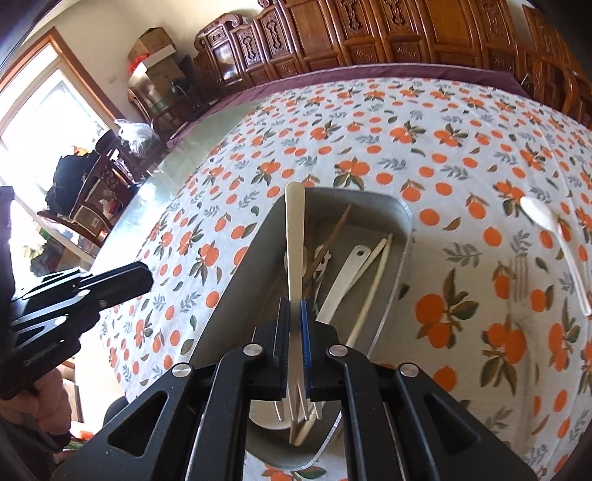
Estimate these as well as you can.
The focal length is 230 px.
[request] Based on this photo, what's the distance between the tablecloth @ 370,148 and the metal tray @ 403,214? Reply in plain English.
[reply] The distance of the tablecloth @ 370,148 from the metal tray @ 403,214 is about 0.168 m.
[request] Range to the metal tray @ 403,214? Reply in plain English.
[reply] The estimated depth of the metal tray @ 403,214 from the camera is 0.158 m.
[request] Between the tablecloth @ 370,148 and the point at 130,113, how much farther out is the latter? Reply in plain English.
[reply] Taking the tablecloth @ 370,148 as the reference, the point at 130,113 is farther away by 1.077 m.
[request] What depth does the camera see the point at 188,293 at? Reply in plain English.
[reply] The estimated depth of the point at 188,293 from the camera is 0.273 m.
[request] Could you estimate how much farther the point at 276,236 is from the camera than the white-handled fork @ 295,236? Reply in plain English.
[reply] Compared with the white-handled fork @ 295,236, the point at 276,236 is farther from the lens by 0.093 m.
[request] depth check: the point at 150,294 vs the point at 251,93, which is farther
Reply in plain English.
[reply] Of the point at 150,294 and the point at 251,93, the camera is farther from the point at 251,93.
